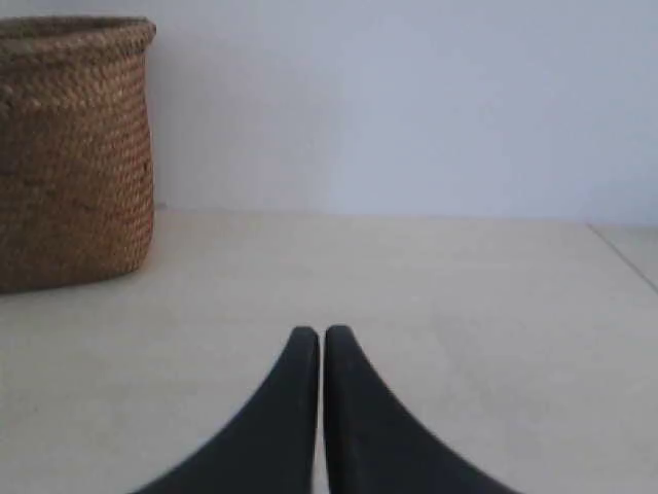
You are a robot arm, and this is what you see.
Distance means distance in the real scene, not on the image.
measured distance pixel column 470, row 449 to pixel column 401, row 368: 8.7 cm
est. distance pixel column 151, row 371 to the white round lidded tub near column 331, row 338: white round lidded tub not visible
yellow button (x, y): not in this picture
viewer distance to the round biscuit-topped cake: not found
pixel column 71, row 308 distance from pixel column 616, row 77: 65.1 cm
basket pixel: column 72, row 154
